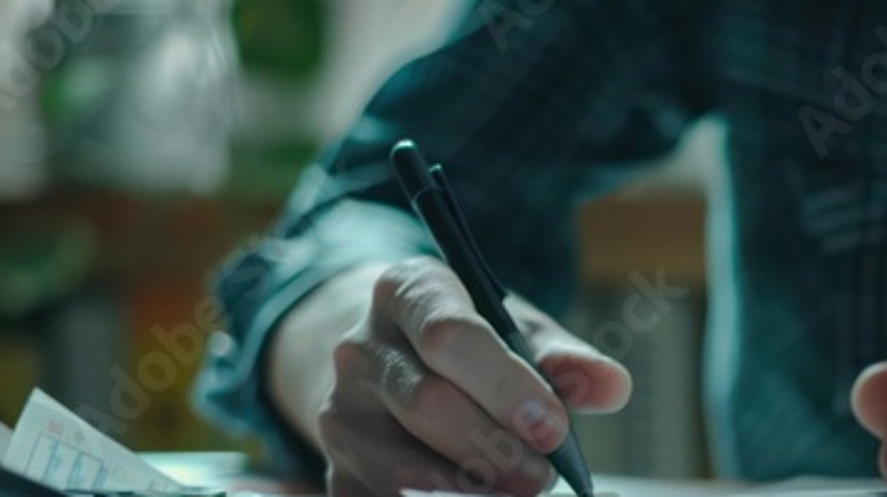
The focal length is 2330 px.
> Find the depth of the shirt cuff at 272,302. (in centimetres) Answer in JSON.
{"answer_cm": 95.9}
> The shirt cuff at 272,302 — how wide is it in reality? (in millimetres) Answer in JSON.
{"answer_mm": 109}
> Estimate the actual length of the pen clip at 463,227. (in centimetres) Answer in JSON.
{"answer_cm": 4.8}
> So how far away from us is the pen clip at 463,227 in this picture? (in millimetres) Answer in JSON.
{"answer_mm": 747}
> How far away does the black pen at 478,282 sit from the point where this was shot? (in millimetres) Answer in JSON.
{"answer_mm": 751}
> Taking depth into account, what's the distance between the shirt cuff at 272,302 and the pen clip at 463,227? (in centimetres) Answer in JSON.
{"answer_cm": 23.0}
